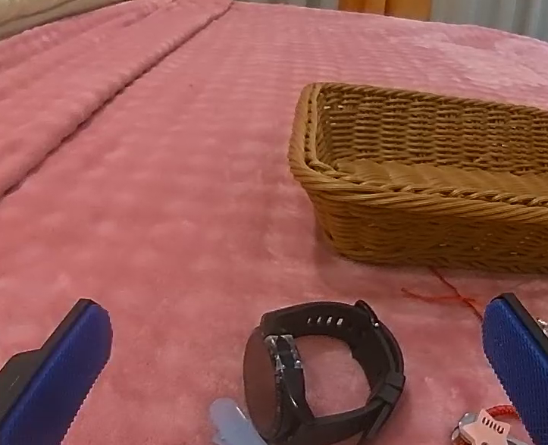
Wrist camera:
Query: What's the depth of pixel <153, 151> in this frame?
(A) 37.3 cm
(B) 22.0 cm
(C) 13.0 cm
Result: A
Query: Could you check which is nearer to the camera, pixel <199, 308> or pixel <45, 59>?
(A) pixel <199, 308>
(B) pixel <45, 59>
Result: A
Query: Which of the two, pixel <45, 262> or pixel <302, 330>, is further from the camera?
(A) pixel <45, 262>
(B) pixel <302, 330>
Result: A
